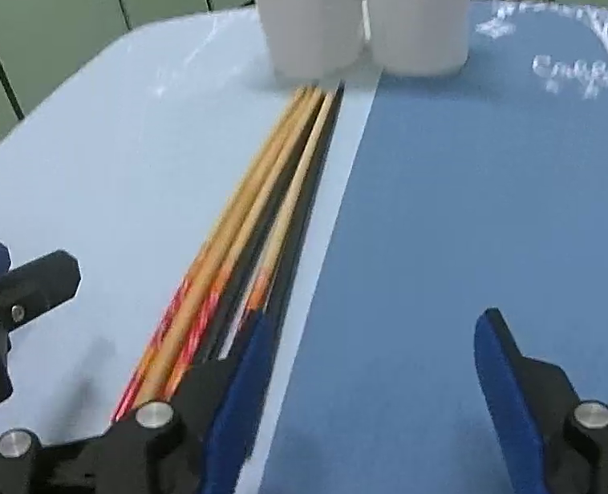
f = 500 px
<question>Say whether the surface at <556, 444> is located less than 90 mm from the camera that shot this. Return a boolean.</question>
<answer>True</answer>
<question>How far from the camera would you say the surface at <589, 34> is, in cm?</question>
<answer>31.4 cm.</answer>
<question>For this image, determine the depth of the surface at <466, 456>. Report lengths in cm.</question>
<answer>13.6 cm.</answer>
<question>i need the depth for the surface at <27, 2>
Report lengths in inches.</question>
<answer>47.4 in.</answer>
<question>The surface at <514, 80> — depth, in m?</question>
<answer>0.282 m.</answer>
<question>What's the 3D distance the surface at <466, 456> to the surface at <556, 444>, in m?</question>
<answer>0.074 m.</answer>
